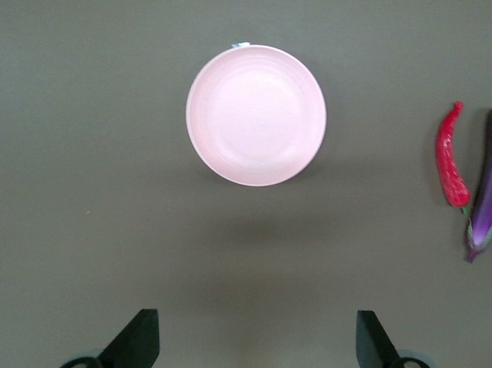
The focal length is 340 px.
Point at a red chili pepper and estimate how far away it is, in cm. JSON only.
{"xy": [458, 195], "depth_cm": 51.7}
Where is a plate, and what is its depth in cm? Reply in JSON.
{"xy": [256, 111], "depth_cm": 48.7}
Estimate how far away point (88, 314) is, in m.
0.58
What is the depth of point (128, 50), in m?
0.47
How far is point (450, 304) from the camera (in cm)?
58.0
